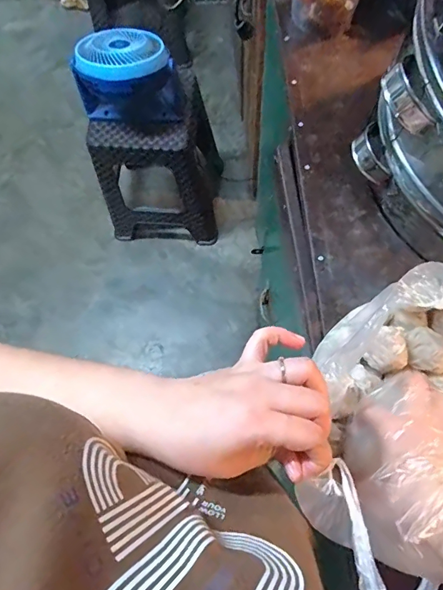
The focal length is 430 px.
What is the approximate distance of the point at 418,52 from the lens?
15.73 inches

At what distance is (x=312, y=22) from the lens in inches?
24.62

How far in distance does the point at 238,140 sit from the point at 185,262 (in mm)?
552

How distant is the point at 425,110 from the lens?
40.6 centimetres

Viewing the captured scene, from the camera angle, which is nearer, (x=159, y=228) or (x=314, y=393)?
(x=314, y=393)

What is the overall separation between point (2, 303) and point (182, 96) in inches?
37.86

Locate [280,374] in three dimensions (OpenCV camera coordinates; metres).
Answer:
(0.040, 0.054, 0.289)

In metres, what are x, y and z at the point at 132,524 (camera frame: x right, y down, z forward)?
(-0.043, 0.112, 0.215)

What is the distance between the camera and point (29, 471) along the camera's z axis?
0.194m

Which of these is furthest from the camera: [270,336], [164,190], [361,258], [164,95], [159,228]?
[164,190]

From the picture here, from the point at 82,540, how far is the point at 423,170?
1.662 ft

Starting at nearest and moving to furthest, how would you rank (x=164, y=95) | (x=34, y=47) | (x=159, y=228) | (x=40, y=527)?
(x=40, y=527) → (x=164, y=95) → (x=159, y=228) → (x=34, y=47)

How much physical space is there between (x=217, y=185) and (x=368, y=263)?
119.7 cm

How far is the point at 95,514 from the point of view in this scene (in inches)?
7.88

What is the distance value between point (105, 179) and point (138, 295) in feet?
1.397

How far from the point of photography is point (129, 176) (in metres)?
1.666

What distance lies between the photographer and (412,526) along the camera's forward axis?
9.71 inches

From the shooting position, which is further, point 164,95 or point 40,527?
point 164,95

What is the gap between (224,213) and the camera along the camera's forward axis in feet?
5.547

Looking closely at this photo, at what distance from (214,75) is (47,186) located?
32.85 inches

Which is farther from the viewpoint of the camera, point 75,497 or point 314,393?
point 314,393

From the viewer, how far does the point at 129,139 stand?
3.941 feet

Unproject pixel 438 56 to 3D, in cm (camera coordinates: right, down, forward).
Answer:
(19.6, -21.5, 37.8)
